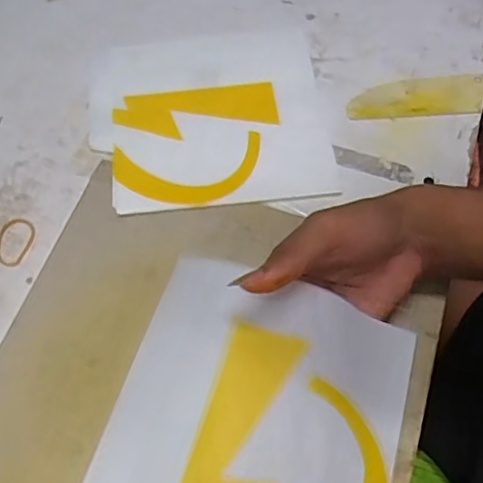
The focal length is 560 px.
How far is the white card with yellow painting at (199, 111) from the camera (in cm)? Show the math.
Edge pixels: (89, 133), (324, 111)
Physical span ≈ 19.5 cm
Span in pixels = √((324 − 89)² + (133 − 111)²) = 236 px
Distance from the camera = focal length × physical span / span in pixels = 560 × 19.5 / 236 = 46.3 cm
